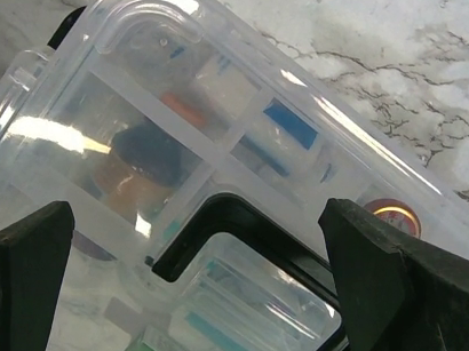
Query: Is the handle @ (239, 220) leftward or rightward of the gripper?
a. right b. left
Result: a
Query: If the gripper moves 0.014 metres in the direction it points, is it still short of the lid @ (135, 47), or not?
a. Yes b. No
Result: a
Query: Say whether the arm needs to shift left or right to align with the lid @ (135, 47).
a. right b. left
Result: b
